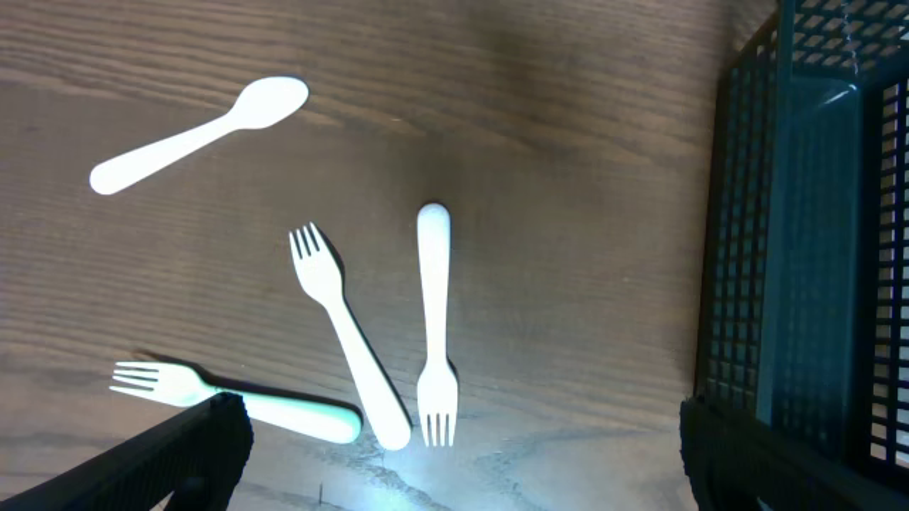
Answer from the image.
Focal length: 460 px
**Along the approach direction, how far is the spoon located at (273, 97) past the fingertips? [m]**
around 0.27 metres

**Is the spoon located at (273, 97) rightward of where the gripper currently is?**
no

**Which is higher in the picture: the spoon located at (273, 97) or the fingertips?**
the spoon located at (273, 97)

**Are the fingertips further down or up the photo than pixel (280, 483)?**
up

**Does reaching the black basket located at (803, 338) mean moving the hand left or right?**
right

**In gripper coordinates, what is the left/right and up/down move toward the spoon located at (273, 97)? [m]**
0.13 metres to the left, 0.03 metres up

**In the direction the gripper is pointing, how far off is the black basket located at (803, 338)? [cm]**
around 18 centimetres

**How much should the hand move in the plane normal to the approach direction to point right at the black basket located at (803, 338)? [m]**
0.23 metres to the right, 0.11 metres down

